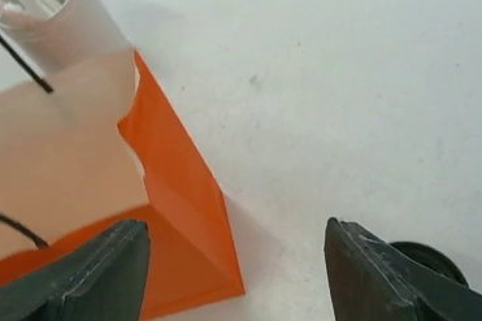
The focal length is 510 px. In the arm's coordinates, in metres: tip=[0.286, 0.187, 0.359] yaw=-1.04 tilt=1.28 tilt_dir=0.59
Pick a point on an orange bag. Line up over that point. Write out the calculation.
Orange bag: at (48, 161)
Going straight down, the gripper lands at: (309, 305)
Gap right in the picture ≈ -0.148 m
Gap up in the picture ≈ 0.072 m
Picture right, in the arm's axes = (cos(yaw), sin(yaw)) = (cos(-1.04), sin(-1.04)) = (0.506, -0.862)
Picture up, in the arm's axes = (-sin(yaw), cos(yaw)) = (0.862, 0.506)
Move = gap right · picture right + gap up · picture up = -0.148 · (0.506, -0.862) + 0.072 · (0.862, 0.506) = (-0.013, 0.164) m
Goal = tip + move = (0.286, 0.187) + (-0.013, 0.164) = (0.273, 0.351) m
Distance to move = √((-0.013)² + 0.164²) = 0.165 m
Already lined up (within 0.02 m)? 0.165 ≥ 0.02, so no
